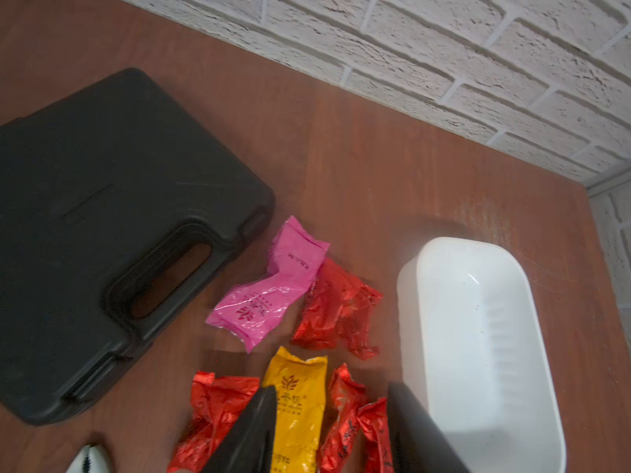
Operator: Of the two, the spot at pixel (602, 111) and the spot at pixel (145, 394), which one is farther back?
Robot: spot at pixel (602, 111)
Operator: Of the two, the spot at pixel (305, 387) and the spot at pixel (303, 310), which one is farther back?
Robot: spot at pixel (303, 310)
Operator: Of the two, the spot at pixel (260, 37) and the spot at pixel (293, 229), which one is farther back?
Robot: spot at pixel (260, 37)
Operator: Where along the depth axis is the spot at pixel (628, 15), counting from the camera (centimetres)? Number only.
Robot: 31.5
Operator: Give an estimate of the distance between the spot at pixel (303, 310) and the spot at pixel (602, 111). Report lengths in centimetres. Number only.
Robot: 58.6
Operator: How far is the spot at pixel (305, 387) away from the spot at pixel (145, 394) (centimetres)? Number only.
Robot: 14.4
